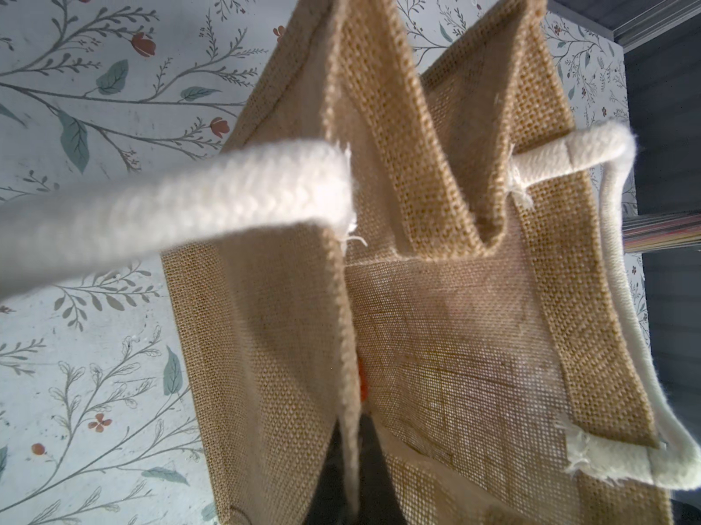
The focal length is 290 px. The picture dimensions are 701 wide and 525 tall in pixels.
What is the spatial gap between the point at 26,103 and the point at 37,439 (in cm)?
21.3

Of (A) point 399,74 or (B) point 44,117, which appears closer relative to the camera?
(A) point 399,74

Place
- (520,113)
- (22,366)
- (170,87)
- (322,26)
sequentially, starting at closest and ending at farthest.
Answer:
(322,26), (520,113), (22,366), (170,87)

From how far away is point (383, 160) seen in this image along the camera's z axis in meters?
0.089

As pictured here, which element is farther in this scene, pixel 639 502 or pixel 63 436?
pixel 63 436

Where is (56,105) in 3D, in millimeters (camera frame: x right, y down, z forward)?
(-208, -104, 206)

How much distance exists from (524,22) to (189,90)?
9.86 inches

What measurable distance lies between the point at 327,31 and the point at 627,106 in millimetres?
836

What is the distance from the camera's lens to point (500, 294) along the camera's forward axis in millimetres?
152

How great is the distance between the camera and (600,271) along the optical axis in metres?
0.119

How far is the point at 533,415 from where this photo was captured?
148mm

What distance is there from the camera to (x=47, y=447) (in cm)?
19.9

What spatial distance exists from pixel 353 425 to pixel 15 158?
0.277 metres

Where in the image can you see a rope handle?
(136, 217)

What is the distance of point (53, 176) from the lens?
0.205 metres

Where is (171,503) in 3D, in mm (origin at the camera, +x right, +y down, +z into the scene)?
(-140, 176, 228)

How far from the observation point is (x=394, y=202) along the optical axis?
9.4 cm

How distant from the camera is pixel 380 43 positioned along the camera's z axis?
0.236 feet
